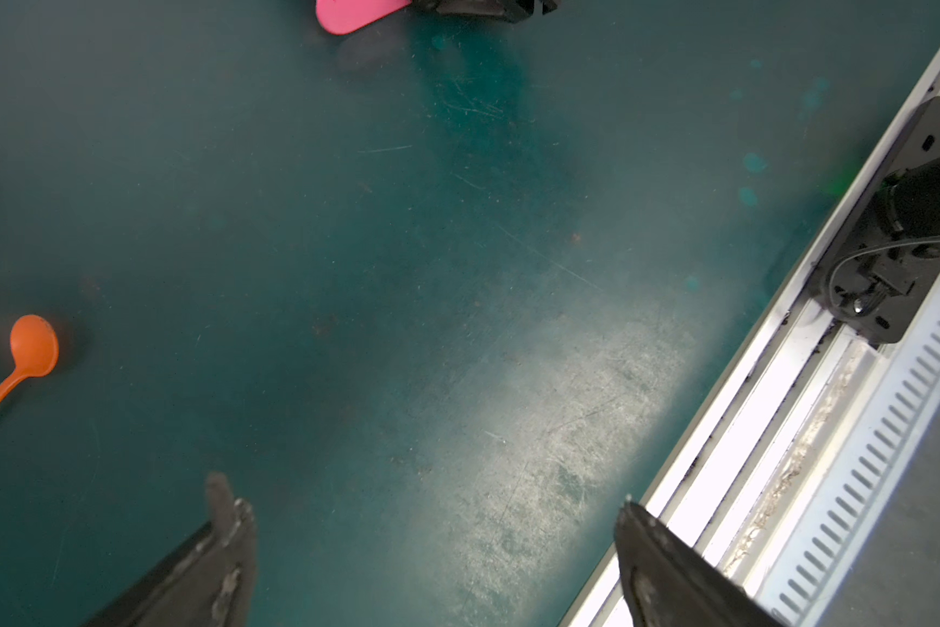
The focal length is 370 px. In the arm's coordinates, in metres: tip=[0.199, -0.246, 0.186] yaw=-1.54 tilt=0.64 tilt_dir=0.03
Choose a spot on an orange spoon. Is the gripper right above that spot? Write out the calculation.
Orange spoon: at (35, 343)
Spot straight below the gripper: (438, 433)
Gap right in the image ~ -0.291 m
Gap up in the image ~ 0.062 m
Image right, in the arm's axes = (cos(yaw), sin(yaw)) = (cos(-1.54), sin(-1.54)) = (0.031, -1.000)
Image up, in the arm's axes = (-sin(yaw), cos(yaw)) = (1.000, 0.031)
Move = gap right * image right + gap up * image up = -0.291 * (0.031, -1.000) + 0.062 * (1.000, 0.031) = (0.053, 0.293) m
New position = tip + move = (0.199, -0.246) + (0.053, 0.293) = (0.252, 0.047) m
Distance to move = sqrt(0.053**2 + 0.293**2) = 0.298 m
Lined up (within 0.02 m)? 0.298 >= 0.02, so no
